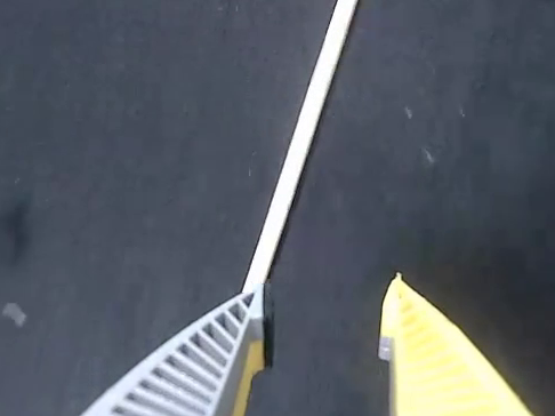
**What is the depth value of the spot at pixel (107, 255)? Give it in m. Number only.**
0.201

**Determine whether the spot at pixel (480, 30) is positioned farther from the camera than the spot at pixel (125, 184). Return a boolean.**
false

**Find out if the thin pale stick at (307, 137) is farther than 0.08 m from the camera
Return a boolean.**
true

**Tell which is farther away: the spot at pixel (366, 393) or the spot at pixel (74, 54).**
spot at pixel (74, 54)

